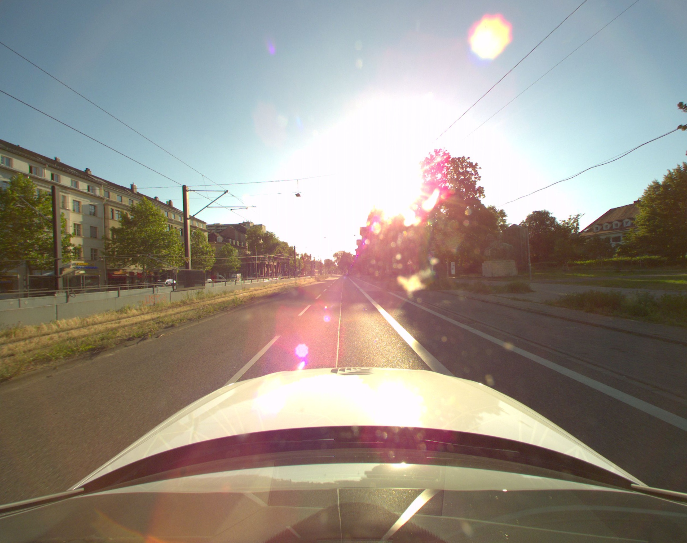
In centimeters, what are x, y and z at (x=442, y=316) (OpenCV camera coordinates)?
(311, 153, 847)

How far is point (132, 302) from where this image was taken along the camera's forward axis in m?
11.3

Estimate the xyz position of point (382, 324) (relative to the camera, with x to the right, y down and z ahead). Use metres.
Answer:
(1.00, 1.57, 7.51)

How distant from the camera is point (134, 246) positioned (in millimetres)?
38044

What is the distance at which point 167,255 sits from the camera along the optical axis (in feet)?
132

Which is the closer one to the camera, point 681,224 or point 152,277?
point 681,224

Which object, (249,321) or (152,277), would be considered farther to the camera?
(152,277)

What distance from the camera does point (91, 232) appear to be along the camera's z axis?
3982 cm

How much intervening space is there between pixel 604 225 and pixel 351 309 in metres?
83.6

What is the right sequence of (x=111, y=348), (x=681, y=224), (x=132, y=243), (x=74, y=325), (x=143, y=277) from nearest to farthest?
(x=111, y=348) → (x=74, y=325) → (x=681, y=224) → (x=132, y=243) → (x=143, y=277)

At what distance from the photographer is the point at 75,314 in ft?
29.8

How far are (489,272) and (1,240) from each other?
47.5 m

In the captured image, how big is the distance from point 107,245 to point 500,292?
54985 mm

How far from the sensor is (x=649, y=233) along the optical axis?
33.2m

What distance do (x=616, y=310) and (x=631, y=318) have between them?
0.57 m

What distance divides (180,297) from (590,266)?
60.5 m

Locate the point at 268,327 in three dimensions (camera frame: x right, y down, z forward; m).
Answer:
(-2.27, 1.60, 7.31)

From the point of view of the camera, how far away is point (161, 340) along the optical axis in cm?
608

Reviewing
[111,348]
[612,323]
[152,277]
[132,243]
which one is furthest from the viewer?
[152,277]

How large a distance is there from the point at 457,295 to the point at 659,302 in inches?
280

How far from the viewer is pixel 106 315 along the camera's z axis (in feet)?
31.4

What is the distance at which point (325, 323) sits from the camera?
25.2 feet

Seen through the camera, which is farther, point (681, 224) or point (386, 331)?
point (681, 224)
